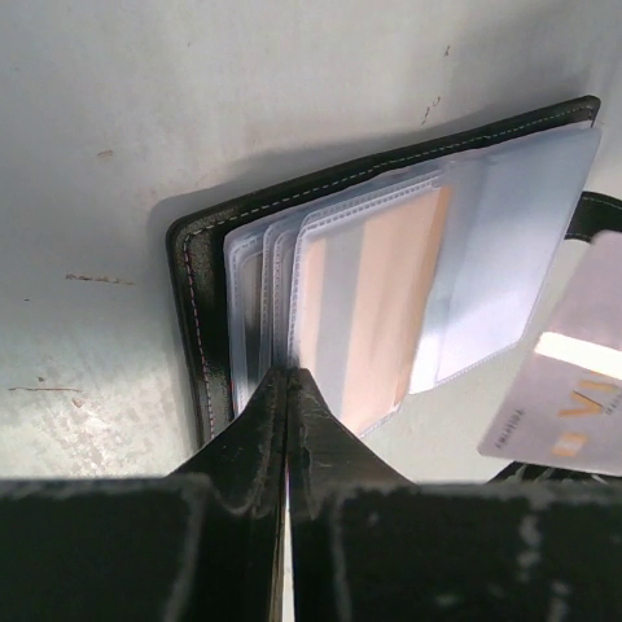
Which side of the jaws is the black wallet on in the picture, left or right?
right
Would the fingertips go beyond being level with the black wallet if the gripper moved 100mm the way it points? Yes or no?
yes
